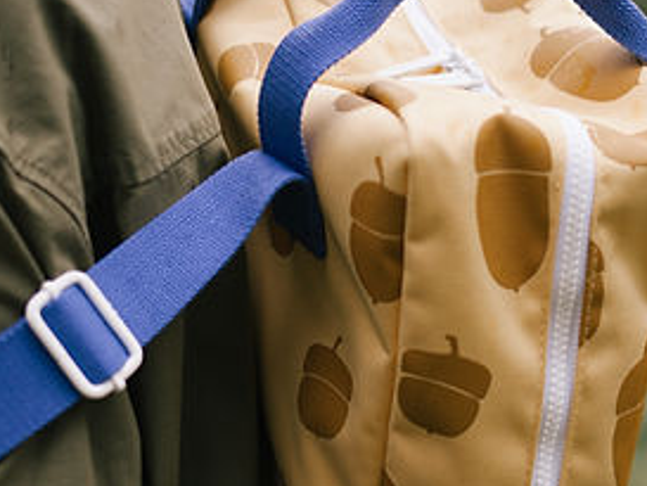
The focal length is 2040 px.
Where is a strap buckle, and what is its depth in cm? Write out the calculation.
Position in the image: (62, 347)
Opposite edges: (46, 283), (122, 389)
Size in the image = √((122 - 46)² + (389 - 283)²) = 130 px
Actual size ≈ 4.3 cm
Depth = focal length · actual size / size in the image = 2040 · 4.3 / 130 = 67.5 cm
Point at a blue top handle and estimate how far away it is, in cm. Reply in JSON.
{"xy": [375, 1], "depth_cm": 74.0}
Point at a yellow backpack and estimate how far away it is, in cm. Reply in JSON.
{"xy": [451, 356], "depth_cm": 71.6}
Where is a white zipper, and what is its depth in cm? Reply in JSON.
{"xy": [562, 271], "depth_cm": 71.8}
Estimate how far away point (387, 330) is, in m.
0.72
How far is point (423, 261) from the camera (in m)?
0.70
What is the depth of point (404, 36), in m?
0.79
